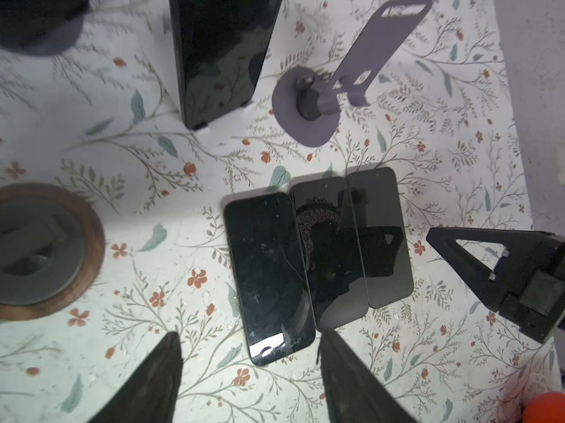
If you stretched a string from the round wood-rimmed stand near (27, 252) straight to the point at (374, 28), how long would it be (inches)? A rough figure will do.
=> 10 inches
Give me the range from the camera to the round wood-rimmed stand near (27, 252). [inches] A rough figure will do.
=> 5 inches
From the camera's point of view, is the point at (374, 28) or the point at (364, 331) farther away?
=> The point at (364, 331)
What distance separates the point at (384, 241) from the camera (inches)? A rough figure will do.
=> 11 inches
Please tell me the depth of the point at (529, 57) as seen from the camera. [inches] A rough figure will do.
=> 19 inches
